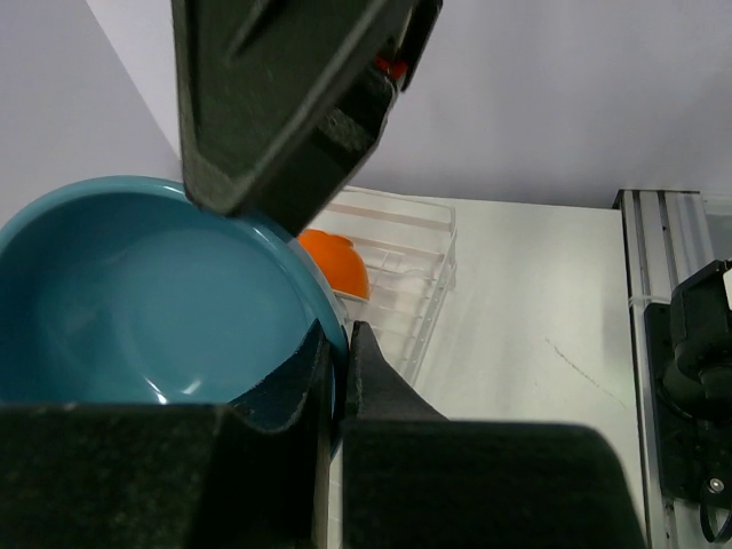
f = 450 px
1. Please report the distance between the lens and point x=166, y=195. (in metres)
That's 0.119 m.
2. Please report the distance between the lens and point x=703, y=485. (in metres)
That's 0.367 m.
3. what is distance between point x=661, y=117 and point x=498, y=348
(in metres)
I'd say 0.331 m.
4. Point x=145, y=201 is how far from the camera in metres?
Its depth is about 0.131 m.
